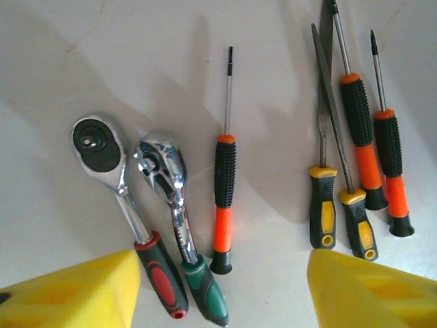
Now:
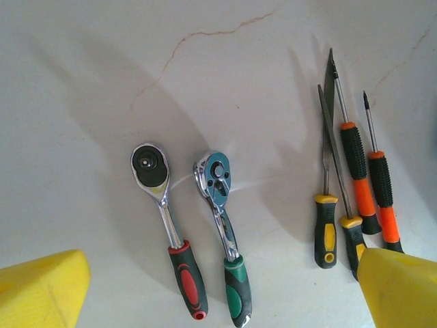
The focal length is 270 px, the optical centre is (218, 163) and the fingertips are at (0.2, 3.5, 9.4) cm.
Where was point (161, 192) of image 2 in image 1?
[117, 178]
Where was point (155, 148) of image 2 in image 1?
[100, 122]
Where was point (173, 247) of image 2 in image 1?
[139, 242]
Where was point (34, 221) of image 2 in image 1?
out of view
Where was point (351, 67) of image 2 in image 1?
out of view
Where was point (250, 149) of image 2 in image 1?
[226, 116]
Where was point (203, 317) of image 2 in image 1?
[183, 316]
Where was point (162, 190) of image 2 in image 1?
[117, 175]
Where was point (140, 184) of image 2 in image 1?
[87, 169]
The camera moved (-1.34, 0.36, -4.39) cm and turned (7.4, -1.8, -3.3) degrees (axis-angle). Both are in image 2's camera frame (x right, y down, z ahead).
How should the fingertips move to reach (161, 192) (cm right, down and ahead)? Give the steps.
Same point in image 1: (117, 178)
Lens distortion: small
With the camera's turn undone = (117, 178) rotated by (-7.4, 1.8, 3.3) degrees = (124, 207)
Disparity in x = 124 - 161 = -37 px
Pixels from centre = 124 - 218 = -94 px
Depth = (focal length * move right - pixels from centre * move ahead) / disparity = (270 * (-1.34) - (-94) * (-4.39)) / (-37) = (-361.8 - 412.66) / (-37) = -774.46 / (-37) = 20.9 cm
Right of the camera = (x - centre x) * depth / focal length = (161 - 218) * 20.9 / 270 = -4.4 cm
Down from the camera = (y - centre y) * depth / focal length = (192 - 163) * 20.9 / 270 = 2.2 cm
Offset = (right, down, depth) - fingertips = (-4.4, 2.2, 20.9) - (0.2, 3.5, 9.4) = (-4.6, -1.3, 11.5) cm
Would the fingertips close on that exact spot? no
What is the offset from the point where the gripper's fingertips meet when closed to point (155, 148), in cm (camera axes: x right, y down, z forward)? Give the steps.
Same point in image 1: (100, 122)
Lens distortion: small
With the camera's turn undone = (100, 122) rotated by (-7.4, 1.8, 3.3) degrees = (113, 151)
Disparity in x = 113 - 155 = -42 px
Pixels from centre = 113 - 218 = -105 px
Depth = (focal length * move right - pixels from centre * move ahead) / disparity = (270 * (-1.34) - (-105) * (-4.39)) / (-42) = (-361.8 - 460.95) / (-42) = -822.75 / (-42) = 19.6 cm
Right of the camera = (x - centre x) * depth / focal length = (155 - 218) * 19.6 / 270 = -4.6 cm
Down from the camera = (y - centre y) * depth / focal length = (148 - 163) * 19.6 / 270 = -1.1 cm
Offset = (right, down, depth) - fingertips = (-4.6, -1.1, 19.6) - (0.2, 3.5, 9.4) = (-4.8, -4.6, 10.2) cm
Would the fingertips close on that exact spot? no
